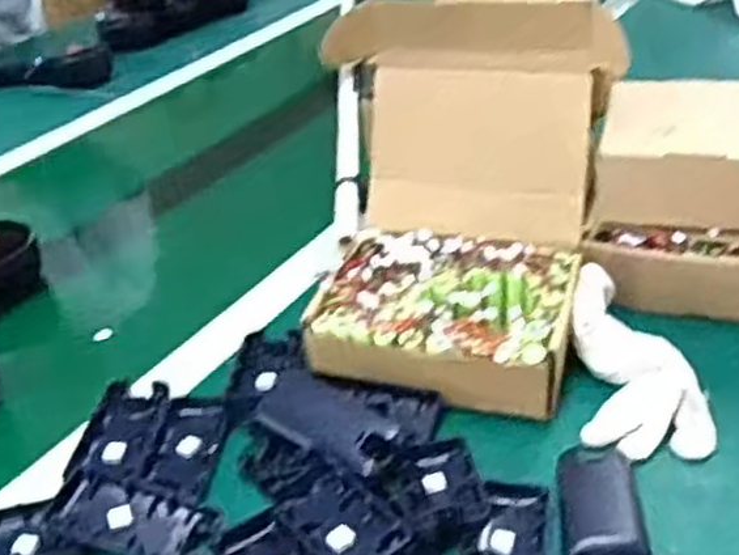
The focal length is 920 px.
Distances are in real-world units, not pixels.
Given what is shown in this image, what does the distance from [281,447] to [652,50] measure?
104.5 cm

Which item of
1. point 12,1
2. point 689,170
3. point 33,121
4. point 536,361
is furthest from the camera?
point 12,1

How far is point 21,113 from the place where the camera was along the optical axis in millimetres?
1318

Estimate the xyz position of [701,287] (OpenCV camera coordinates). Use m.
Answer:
(0.238, 0.007, 0.653)

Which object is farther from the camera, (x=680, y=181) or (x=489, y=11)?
(x=489, y=11)

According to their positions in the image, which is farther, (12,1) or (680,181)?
(12,1)

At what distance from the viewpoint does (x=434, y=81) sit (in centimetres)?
73.3

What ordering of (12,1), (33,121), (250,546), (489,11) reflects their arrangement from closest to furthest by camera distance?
(250,546)
(489,11)
(33,121)
(12,1)

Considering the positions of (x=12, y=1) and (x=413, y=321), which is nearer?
(x=413, y=321)

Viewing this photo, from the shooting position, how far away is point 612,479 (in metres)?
0.523

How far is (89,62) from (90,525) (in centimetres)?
103.8

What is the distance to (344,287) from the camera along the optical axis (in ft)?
2.102

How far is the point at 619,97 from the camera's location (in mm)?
732

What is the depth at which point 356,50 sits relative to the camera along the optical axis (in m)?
0.731

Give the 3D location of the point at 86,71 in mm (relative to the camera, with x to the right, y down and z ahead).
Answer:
(-429, -313, 1397)

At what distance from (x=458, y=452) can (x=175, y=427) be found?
0.609ft

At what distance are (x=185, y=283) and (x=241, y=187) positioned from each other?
15.1cm

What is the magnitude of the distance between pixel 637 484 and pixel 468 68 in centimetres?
35.0

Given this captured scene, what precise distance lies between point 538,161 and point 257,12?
116.6 centimetres

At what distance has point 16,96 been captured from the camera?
1.327m

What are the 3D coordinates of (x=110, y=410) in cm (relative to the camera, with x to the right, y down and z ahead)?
(-17.5, 9.0, 62.2)

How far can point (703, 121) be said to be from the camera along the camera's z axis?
67.5 centimetres

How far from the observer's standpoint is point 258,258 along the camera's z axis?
1223mm
